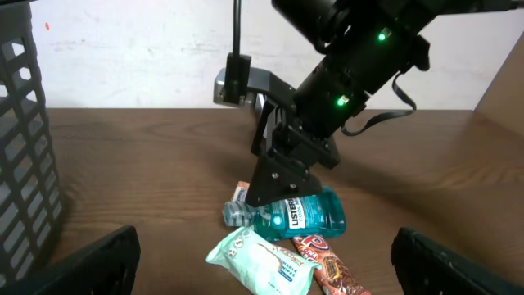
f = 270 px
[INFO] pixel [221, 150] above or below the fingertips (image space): above
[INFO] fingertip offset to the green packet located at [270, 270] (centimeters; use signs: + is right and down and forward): [0.8, 19.2, 14.4]
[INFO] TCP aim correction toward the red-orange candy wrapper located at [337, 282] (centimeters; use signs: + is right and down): [9.1, 22.0]
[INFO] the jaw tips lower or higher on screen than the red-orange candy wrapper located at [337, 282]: higher
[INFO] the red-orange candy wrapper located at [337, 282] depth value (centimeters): 32.5
